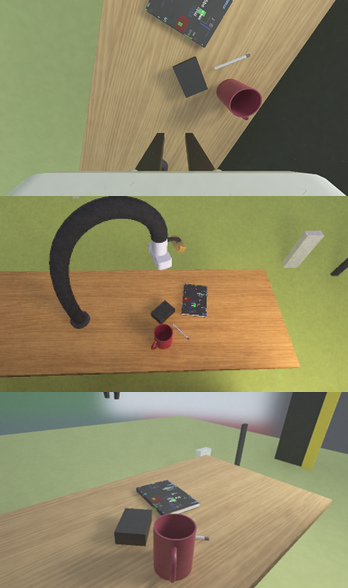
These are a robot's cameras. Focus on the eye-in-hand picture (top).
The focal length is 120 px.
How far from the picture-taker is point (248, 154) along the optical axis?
2.272ft

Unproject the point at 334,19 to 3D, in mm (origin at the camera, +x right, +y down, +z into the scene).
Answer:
(671, -326, 518)

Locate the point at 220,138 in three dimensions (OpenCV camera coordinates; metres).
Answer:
(0.183, 0.160, 0.489)

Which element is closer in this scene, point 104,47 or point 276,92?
point 104,47

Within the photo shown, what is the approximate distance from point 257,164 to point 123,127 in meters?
0.67

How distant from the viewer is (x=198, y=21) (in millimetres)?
331

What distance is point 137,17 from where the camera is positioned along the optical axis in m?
0.34

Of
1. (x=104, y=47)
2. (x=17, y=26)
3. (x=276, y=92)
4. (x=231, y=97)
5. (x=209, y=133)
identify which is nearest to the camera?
(x=231, y=97)

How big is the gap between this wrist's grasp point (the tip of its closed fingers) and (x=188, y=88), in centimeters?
28.0

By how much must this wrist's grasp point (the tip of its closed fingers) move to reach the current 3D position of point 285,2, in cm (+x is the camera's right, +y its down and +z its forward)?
(29.4, -28.6, 22.2)

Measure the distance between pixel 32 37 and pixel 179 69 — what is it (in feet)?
4.69

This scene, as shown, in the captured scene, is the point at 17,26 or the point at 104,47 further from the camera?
the point at 17,26

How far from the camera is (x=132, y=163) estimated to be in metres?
0.54

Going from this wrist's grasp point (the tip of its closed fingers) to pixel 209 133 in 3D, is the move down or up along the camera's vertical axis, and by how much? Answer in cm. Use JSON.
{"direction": "down", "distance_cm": 10.3}

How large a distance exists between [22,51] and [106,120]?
51.80 inches

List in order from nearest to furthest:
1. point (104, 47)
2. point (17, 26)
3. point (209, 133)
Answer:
point (104, 47) < point (209, 133) < point (17, 26)

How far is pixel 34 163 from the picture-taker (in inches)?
60.58

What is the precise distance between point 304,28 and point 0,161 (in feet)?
9.63

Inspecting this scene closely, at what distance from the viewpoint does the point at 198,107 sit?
440mm

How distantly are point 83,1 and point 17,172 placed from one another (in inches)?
88.56

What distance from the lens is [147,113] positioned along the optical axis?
1.476 feet

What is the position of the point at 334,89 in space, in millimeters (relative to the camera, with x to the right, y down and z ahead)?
(576, -30, 444)

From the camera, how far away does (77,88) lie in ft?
3.89

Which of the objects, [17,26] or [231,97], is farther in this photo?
[17,26]

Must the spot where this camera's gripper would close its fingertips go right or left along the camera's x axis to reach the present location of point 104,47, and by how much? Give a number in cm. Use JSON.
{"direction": "left", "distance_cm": 20.9}

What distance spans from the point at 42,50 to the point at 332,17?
1.88 meters

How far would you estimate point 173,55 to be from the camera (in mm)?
377
